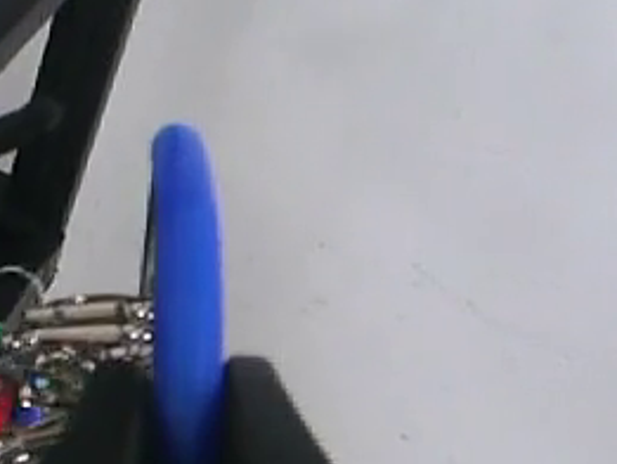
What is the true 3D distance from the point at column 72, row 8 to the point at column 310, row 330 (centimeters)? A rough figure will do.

about 23 centimeters

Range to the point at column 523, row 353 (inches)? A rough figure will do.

about 19 inches

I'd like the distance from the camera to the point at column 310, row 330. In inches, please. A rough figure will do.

about 20 inches

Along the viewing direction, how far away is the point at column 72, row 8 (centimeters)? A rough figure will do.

about 31 centimeters

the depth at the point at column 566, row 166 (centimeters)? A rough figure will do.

about 43 centimeters

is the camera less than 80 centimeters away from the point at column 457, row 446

yep

